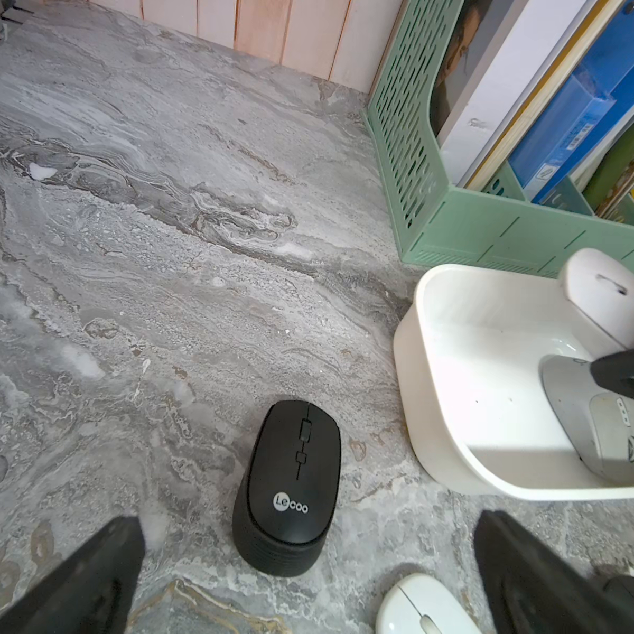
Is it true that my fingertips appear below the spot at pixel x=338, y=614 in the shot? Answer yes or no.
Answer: No.
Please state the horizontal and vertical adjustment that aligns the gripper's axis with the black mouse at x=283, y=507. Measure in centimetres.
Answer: Shift 1.4 cm to the left and 8.5 cm down.
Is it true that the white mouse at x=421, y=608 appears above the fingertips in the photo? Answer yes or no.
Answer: No.
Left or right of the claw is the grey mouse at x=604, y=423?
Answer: Confirmed: right.
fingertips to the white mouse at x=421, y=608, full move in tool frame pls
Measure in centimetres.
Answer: Using the gripper's own axes, the move from the fingertips to the white mouse at x=421, y=608 is 6.4 cm to the right, 13.9 cm down and 5.0 cm forward.
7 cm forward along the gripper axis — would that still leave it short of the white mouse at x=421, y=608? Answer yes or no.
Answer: no
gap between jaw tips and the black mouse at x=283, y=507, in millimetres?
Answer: Around 112 mm to the black mouse at x=283, y=507.
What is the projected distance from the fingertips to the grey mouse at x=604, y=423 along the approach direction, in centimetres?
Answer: I'd say 15.6 cm.
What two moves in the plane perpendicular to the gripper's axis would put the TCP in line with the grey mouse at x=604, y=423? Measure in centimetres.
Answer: The in-plane displacement from the gripper axis to the grey mouse at x=604, y=423 amounts to 23.6 cm to the right and 10.5 cm down.
